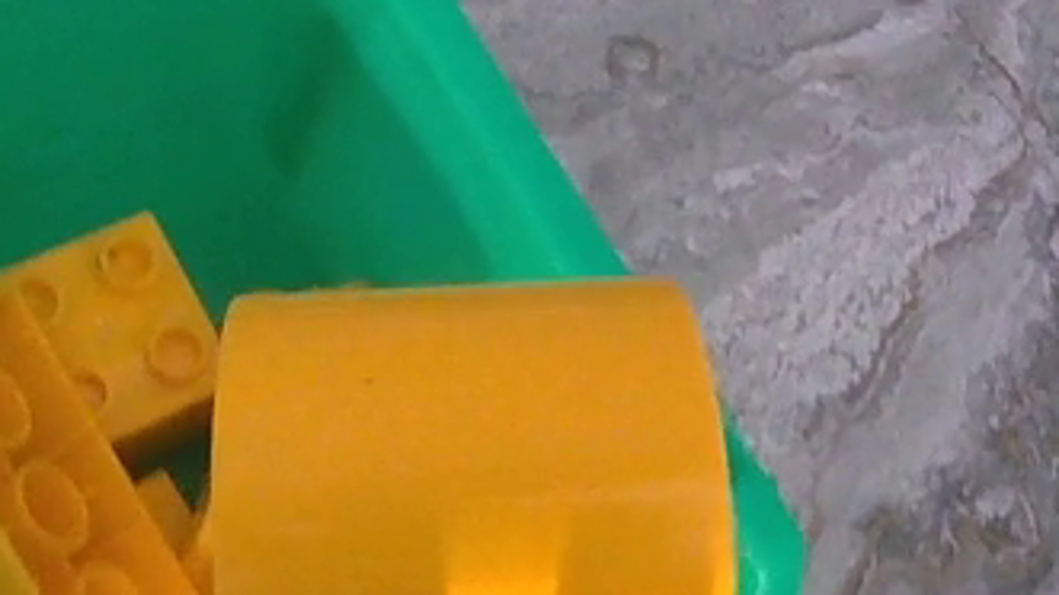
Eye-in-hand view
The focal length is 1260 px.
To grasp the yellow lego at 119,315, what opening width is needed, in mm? approx. 23mm
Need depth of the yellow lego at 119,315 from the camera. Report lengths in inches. approx. 7.7in
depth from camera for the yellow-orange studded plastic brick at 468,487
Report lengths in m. approx. 0.076m
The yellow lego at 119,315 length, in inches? approx. 1.4in
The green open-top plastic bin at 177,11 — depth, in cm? approx. 20.4cm
